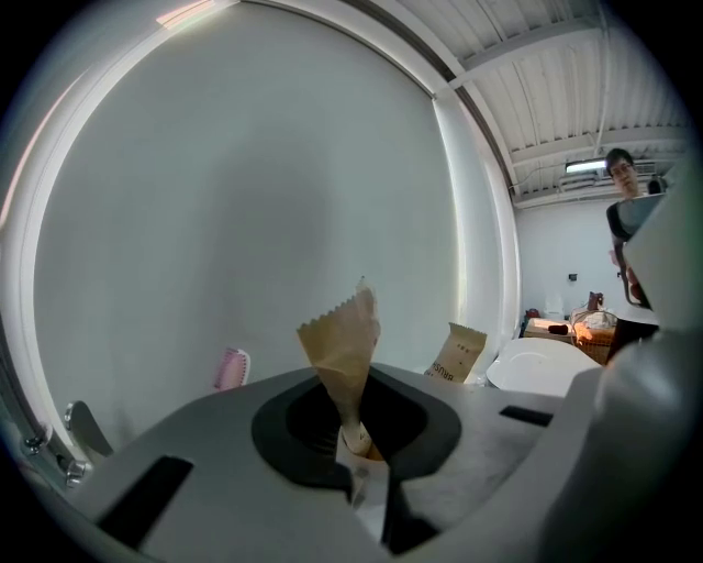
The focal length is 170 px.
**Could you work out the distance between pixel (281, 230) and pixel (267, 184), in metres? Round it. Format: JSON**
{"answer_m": 0.10}

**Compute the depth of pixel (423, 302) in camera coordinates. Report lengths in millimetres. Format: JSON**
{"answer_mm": 613}

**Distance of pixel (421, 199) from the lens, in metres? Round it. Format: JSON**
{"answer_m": 0.64}

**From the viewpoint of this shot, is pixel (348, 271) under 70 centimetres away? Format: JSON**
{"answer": true}

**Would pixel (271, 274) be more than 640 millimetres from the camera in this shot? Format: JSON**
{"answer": false}

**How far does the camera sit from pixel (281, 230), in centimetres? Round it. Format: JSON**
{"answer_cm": 30}

